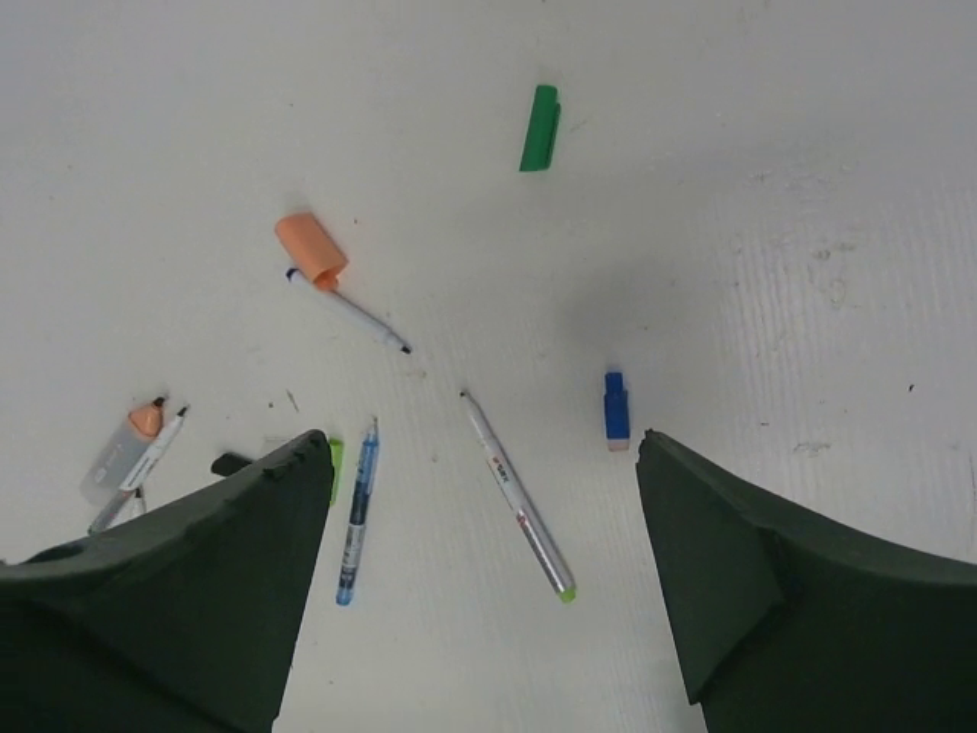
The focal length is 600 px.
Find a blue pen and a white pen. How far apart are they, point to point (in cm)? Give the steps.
Blue pen: pixel (371, 443), depth ≈ 35.1 cm
White pen: pixel (544, 548), depth ≈ 33.5 cm
Difference across the image ≈ 11.6 cm
Depth difference = 35.1 - 33.5 = 1.6 cm
Distance = √(difference across the image² + depth difference²) = √(11.6² + 1.6²) = 11.7 cm
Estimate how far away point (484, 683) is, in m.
0.363
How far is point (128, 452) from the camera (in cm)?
39.7
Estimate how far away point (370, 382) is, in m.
0.350
